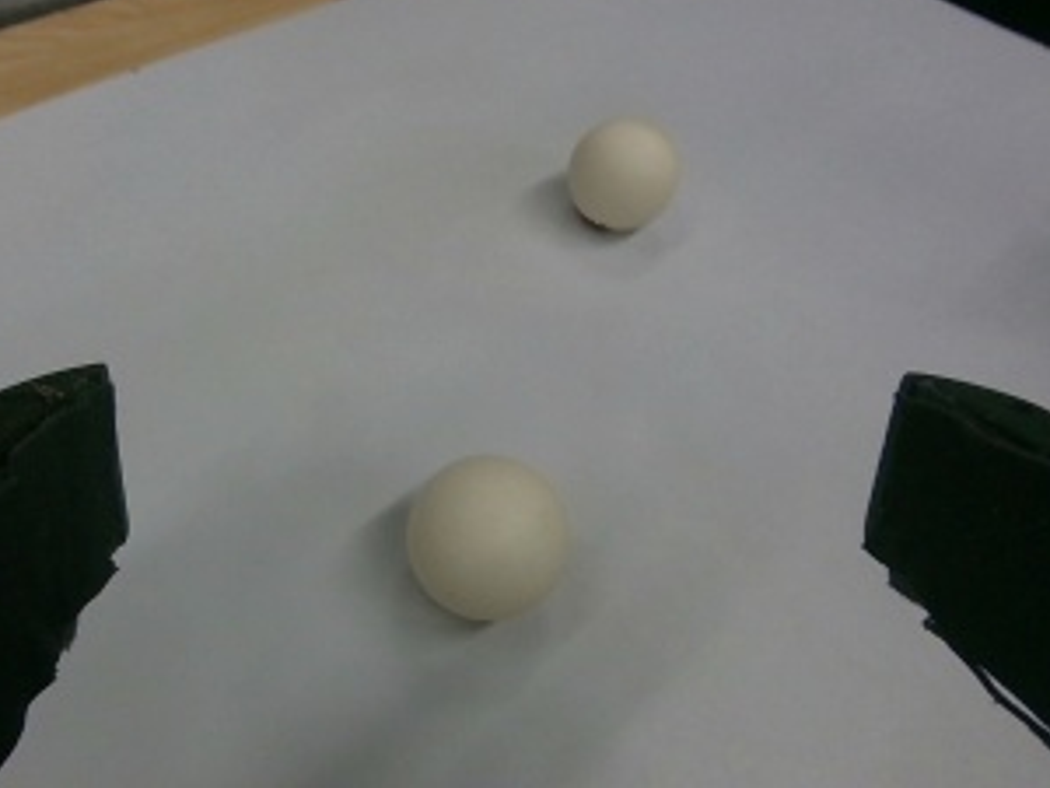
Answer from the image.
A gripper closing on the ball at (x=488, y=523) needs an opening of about 4 centimeters.
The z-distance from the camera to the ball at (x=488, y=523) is 17 centimeters.
